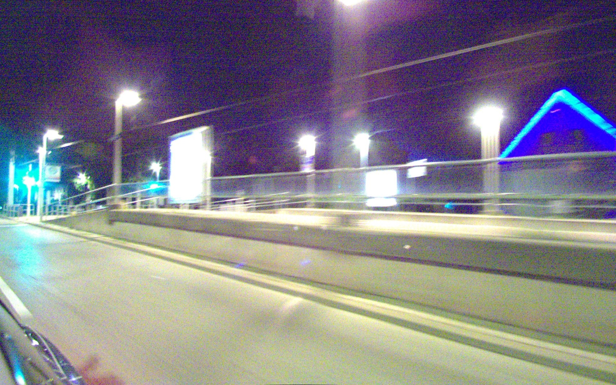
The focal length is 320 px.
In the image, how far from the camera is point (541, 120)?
2978 cm

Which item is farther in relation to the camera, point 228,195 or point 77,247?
point 77,247

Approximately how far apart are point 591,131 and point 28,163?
43903mm

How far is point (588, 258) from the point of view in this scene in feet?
9.85

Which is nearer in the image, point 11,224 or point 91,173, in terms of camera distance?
point 11,224

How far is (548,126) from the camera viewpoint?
96.6ft

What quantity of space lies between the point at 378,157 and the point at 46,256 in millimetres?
36828

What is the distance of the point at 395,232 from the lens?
14.1 ft

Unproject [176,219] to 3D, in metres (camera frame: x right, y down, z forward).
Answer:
(-3.27, 0.70, 8.27)

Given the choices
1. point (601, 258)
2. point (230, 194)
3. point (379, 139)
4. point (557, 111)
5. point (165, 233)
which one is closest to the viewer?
point (601, 258)

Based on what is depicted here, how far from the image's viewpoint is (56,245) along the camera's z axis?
958 centimetres

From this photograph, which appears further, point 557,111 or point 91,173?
point 91,173

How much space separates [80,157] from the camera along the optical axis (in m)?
62.3

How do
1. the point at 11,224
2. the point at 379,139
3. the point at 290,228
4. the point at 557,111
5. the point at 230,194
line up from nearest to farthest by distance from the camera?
the point at 290,228
the point at 230,194
the point at 11,224
the point at 557,111
the point at 379,139

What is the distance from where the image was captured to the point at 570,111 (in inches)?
1121

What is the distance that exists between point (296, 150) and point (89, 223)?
142 feet

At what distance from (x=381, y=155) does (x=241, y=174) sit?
35636 mm

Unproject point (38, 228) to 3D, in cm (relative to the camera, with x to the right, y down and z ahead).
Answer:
(-1246, 169, 1507)

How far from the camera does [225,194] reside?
736 cm

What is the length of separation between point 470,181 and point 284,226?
133 ft

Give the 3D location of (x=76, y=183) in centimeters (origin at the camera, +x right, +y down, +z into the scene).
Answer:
(-4415, -154, 6240)

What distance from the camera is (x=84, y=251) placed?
338 inches

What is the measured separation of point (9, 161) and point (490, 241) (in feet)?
112
